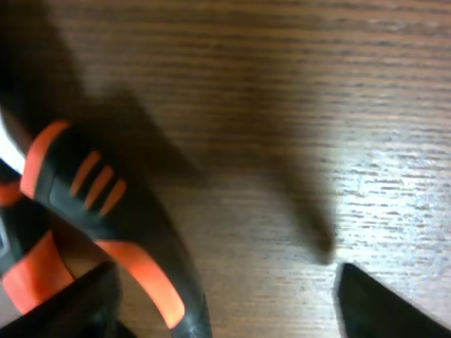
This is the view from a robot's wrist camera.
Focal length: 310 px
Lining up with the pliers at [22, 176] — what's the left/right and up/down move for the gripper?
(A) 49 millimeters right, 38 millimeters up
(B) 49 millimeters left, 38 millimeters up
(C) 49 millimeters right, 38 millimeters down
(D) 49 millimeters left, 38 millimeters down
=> B
